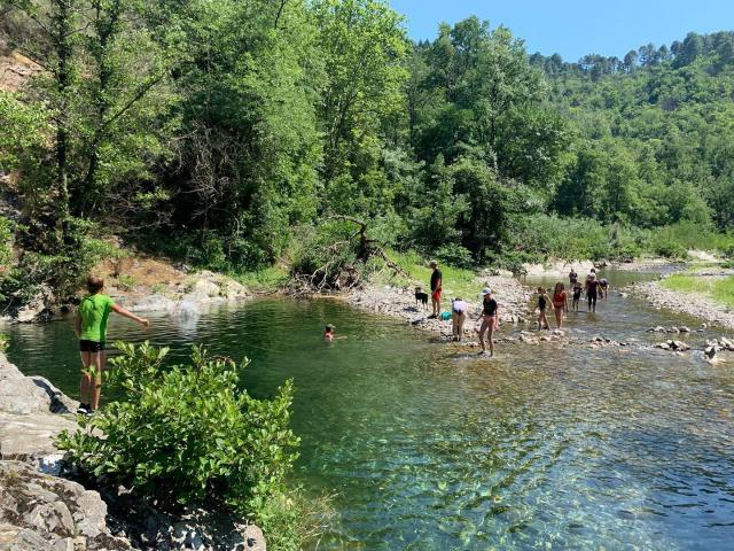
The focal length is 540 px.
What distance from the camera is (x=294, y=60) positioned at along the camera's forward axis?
38969 mm

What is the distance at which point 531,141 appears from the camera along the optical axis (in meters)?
54.9

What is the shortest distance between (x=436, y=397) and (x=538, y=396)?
248 cm

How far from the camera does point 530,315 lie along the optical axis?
2580cm

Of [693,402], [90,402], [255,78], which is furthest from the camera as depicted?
[255,78]

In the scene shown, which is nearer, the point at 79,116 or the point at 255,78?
the point at 79,116

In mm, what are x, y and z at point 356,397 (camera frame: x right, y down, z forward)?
(-257, 2886, 12727)

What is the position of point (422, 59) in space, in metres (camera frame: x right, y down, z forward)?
(8.07, -31.36, 78.12)

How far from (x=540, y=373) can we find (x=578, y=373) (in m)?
1.05

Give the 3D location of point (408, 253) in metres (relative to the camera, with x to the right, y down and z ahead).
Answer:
(3.22, -1.72, 41.44)

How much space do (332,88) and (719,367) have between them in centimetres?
4134

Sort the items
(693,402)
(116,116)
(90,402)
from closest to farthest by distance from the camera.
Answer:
(90,402)
(693,402)
(116,116)

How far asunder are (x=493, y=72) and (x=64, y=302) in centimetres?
4793

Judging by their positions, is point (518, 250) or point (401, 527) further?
point (518, 250)

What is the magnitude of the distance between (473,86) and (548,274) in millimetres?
23572

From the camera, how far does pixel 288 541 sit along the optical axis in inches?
244

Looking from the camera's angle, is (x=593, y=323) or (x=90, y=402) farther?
(x=593, y=323)

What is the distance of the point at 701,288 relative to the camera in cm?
3475

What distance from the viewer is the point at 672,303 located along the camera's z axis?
95.6 feet

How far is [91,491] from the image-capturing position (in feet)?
16.6

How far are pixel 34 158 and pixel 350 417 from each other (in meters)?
21.9

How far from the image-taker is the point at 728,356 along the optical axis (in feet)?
56.0

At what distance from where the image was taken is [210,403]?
5.23 meters
